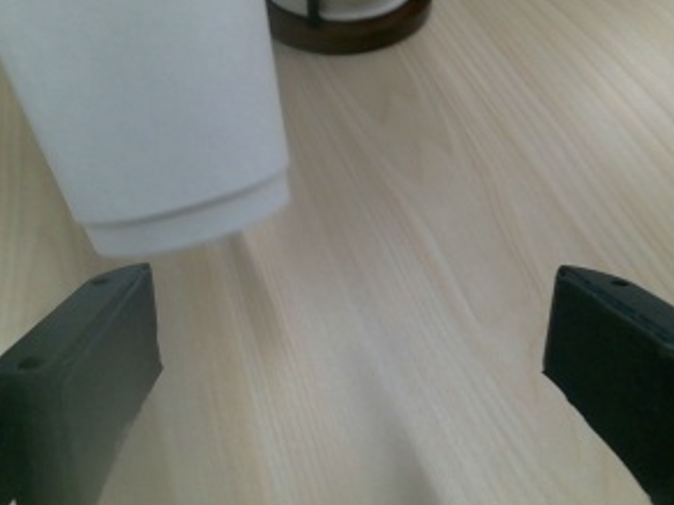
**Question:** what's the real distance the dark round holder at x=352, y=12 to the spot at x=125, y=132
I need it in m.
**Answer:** 0.191

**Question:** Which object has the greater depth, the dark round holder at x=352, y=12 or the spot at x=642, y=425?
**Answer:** dark round holder at x=352, y=12

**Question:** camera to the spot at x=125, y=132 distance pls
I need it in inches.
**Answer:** 4.5

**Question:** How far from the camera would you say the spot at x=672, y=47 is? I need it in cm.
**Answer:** 28.2

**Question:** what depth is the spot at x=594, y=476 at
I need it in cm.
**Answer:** 16.8

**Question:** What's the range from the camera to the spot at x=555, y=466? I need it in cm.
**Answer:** 16.9

